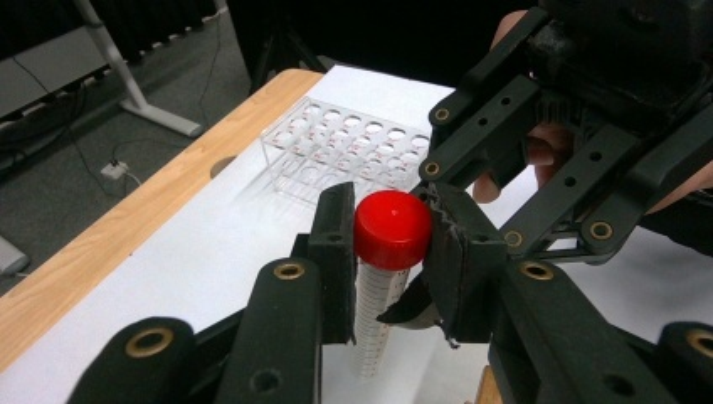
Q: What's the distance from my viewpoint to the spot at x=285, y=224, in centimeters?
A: around 36.7cm
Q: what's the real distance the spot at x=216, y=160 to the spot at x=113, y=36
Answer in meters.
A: around 2.006m
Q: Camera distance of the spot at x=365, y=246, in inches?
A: around 3.7in
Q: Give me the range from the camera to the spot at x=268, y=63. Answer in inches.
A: around 58.9in
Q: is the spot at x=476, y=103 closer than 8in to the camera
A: yes
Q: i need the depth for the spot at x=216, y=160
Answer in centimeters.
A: around 47.4cm
